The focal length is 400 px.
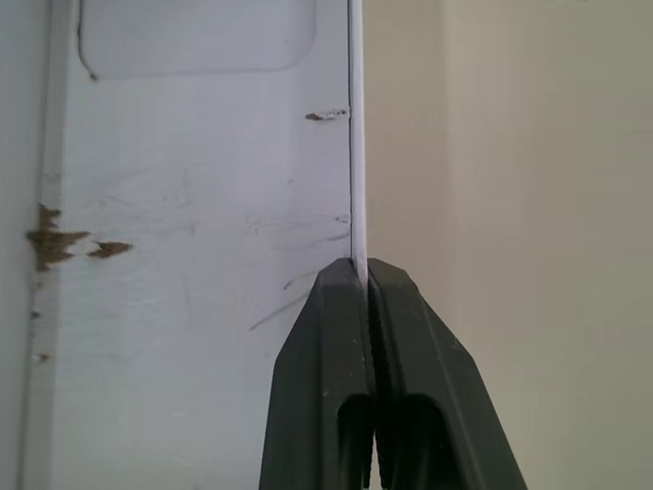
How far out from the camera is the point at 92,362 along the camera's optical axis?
0.403 ft

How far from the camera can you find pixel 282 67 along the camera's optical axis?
123 millimetres

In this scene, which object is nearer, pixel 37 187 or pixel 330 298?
pixel 330 298

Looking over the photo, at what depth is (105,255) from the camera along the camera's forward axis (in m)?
0.125

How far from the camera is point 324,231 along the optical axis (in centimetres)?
11.6

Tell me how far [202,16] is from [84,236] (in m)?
0.080

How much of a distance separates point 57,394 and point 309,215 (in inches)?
3.80

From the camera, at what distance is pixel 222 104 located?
0.124 meters

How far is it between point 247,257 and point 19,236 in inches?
2.97

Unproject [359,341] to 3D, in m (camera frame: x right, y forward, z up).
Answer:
(0.006, 0.065, -0.016)

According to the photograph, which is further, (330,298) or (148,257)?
(148,257)

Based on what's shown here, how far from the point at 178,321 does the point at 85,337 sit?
0.104ft

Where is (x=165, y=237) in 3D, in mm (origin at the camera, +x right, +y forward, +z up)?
(-47, 122, 2)

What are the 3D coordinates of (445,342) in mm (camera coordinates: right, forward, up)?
(21, 67, -16)

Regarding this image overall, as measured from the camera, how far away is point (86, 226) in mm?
127

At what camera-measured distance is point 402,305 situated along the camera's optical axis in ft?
0.236

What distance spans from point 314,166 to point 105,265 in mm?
72

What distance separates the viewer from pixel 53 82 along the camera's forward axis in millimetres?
133

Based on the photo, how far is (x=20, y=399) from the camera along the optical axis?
0.124m
